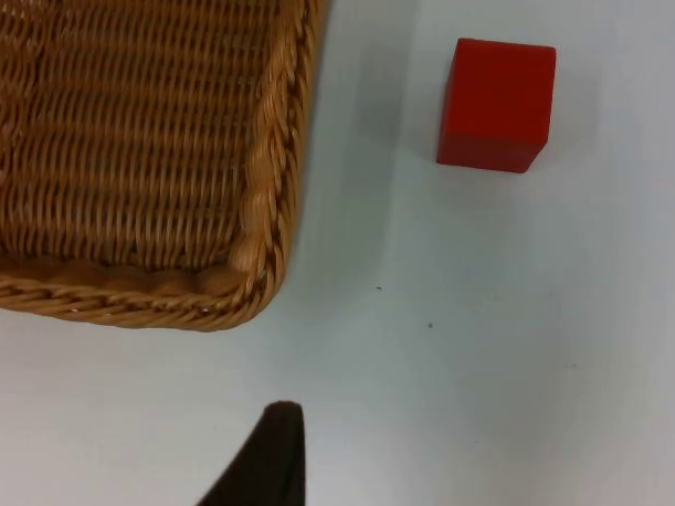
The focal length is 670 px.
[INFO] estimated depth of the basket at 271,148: 32.6 cm
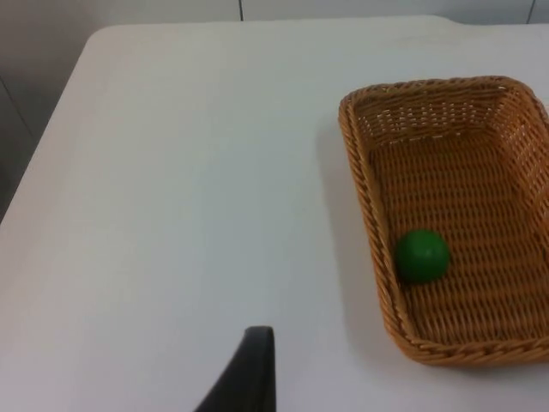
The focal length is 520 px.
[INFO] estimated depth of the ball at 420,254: 43.4 cm
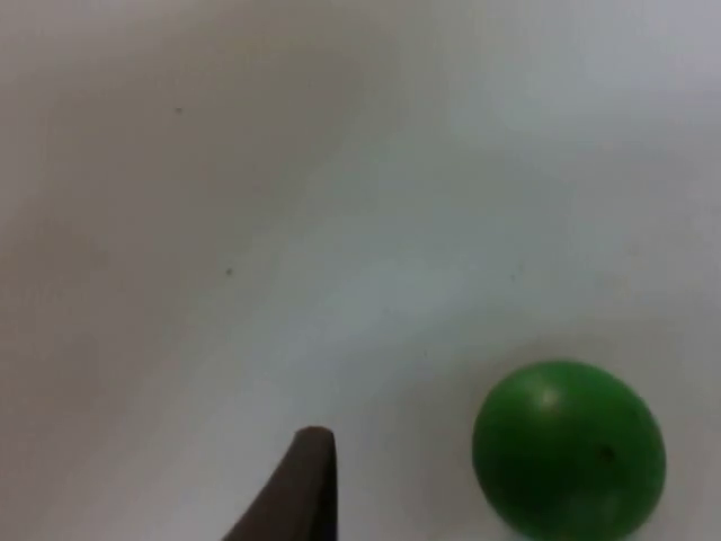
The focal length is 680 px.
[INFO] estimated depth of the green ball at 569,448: 16.7 cm
